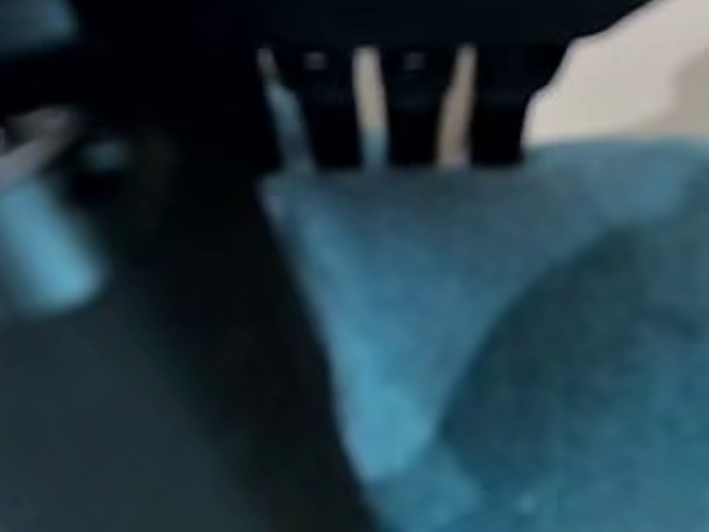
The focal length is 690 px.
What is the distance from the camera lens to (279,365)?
74mm

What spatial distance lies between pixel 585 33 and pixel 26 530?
0.07 meters

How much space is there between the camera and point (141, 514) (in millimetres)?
73

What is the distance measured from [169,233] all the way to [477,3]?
0.118 feet

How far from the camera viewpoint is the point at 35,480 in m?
0.07

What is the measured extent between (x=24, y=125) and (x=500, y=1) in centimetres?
4.5

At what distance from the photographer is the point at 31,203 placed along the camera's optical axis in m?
0.06

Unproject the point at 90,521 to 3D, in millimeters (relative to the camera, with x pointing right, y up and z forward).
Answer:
(-25, -25, 74)

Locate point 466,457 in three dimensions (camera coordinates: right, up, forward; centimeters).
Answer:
(1.8, -2.9, 11.1)

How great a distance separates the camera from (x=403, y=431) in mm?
110

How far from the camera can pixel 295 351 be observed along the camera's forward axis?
0.250ft

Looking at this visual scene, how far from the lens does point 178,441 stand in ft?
0.23

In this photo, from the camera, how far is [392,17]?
6.6 cm

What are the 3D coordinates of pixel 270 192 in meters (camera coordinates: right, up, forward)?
(-0.013, 0.012, 0.112)

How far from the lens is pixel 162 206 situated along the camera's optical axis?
6.0 centimetres

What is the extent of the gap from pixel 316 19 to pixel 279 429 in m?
0.04
